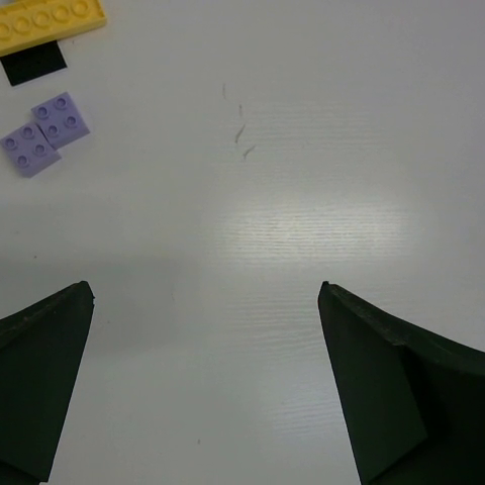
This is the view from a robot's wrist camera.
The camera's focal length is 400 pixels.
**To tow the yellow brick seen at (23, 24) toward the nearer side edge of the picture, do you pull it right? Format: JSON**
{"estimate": "no"}

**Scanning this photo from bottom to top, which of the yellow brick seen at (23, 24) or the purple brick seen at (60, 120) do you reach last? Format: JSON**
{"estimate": "the yellow brick"}

